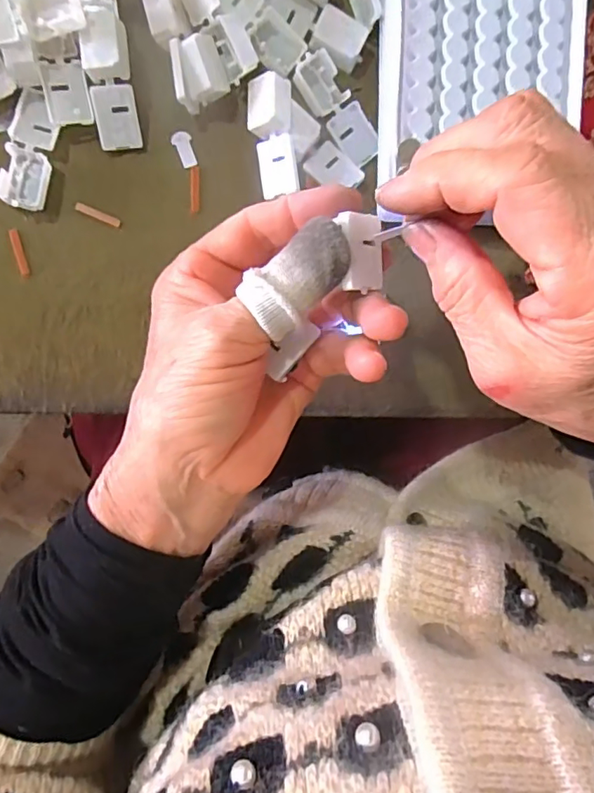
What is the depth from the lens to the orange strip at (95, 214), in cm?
25.9
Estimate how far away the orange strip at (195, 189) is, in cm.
26.5
